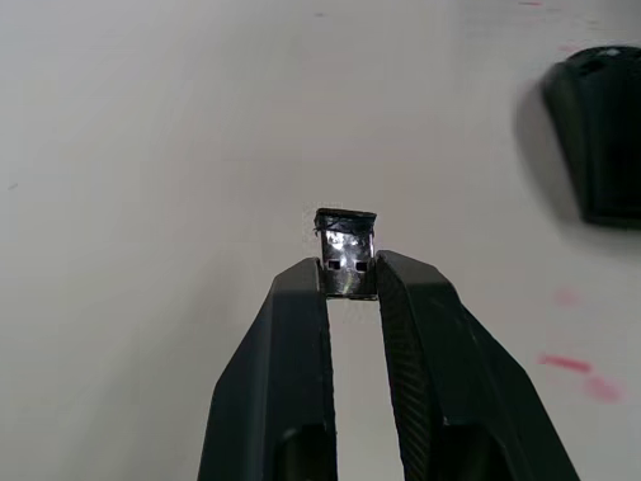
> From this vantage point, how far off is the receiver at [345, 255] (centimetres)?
The receiver at [345, 255] sits about 10.6 cm away.
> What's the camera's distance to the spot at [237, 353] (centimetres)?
Estimated at 7.2 cm.
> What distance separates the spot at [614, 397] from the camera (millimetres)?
153 mm, roughly.
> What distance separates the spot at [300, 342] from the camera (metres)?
Roughly 0.069 m.
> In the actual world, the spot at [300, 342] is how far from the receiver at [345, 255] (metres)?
It's about 0.039 m.
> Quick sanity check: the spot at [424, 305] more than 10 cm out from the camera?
No
